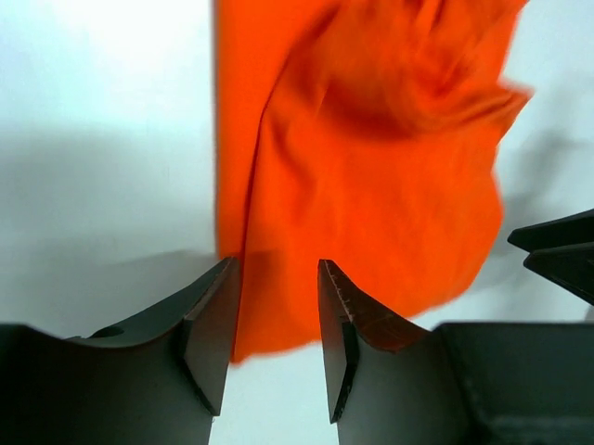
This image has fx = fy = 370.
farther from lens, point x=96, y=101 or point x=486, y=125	Point x=486, y=125.
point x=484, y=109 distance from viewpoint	23 centimeters.
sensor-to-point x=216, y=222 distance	17 centimeters.
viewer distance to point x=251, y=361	22 centimeters.
